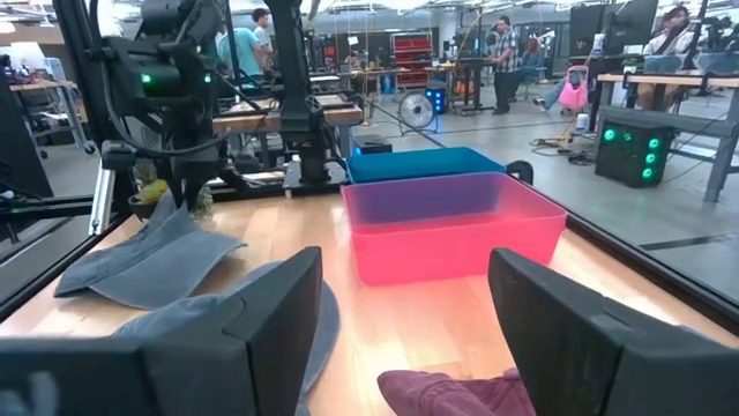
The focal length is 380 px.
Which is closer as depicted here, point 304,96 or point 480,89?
point 304,96

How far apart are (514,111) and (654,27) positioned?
1.889 metres

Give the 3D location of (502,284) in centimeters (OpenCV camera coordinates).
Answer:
(3.4, 1.9, 9.6)

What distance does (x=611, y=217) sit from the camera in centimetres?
249.0

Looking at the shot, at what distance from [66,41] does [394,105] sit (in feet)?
12.749

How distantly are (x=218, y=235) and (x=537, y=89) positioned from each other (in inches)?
198.93

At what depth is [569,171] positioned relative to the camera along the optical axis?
3500 mm

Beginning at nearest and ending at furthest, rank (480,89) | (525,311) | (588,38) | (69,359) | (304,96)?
(69,359) < (525,311) < (304,96) < (588,38) < (480,89)

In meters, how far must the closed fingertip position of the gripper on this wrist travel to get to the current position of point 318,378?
0.241

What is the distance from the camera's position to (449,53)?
435.5 centimetres

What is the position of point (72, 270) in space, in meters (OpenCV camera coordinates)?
(-0.383, 0.080, 0.482)

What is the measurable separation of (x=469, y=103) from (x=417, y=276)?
4653mm

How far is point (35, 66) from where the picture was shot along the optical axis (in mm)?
3365

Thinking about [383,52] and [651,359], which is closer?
[651,359]

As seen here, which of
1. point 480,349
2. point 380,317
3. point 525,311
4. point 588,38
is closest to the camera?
point 525,311

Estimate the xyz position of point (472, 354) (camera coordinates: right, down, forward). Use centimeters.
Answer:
(9.1, 12.6, 32.6)

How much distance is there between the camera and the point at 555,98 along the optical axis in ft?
14.711

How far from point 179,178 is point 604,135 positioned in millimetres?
3823

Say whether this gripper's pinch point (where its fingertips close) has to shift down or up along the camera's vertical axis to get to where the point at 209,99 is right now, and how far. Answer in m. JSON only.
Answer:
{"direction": "up", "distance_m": 0.150}

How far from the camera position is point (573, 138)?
13.467ft

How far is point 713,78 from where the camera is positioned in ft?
8.823

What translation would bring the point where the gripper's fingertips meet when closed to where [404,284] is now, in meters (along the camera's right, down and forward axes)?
(0.031, 0.068, 0.321)

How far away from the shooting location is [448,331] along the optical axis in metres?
0.356

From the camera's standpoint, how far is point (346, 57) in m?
3.966

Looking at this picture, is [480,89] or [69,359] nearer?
[69,359]

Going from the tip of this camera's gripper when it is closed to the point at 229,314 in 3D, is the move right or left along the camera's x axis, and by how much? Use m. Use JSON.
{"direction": "left", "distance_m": 0.036}

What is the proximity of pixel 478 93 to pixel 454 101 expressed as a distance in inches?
11.71
